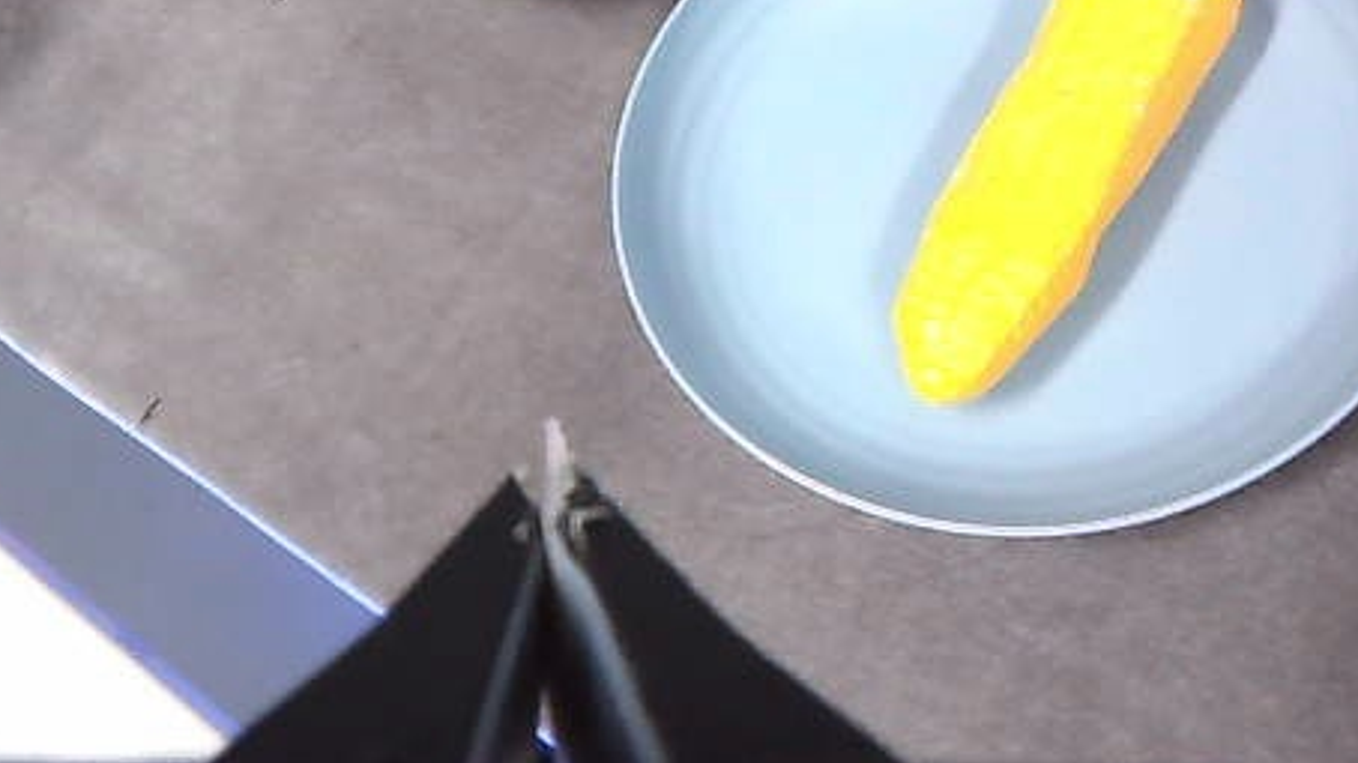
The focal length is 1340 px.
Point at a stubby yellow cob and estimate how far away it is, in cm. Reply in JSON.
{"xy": [1141, 16], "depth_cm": 32.0}
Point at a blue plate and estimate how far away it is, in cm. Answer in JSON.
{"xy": [815, 85], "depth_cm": 38.4}
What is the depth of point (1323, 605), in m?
0.287
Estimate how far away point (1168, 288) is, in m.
0.324
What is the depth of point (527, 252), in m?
0.398
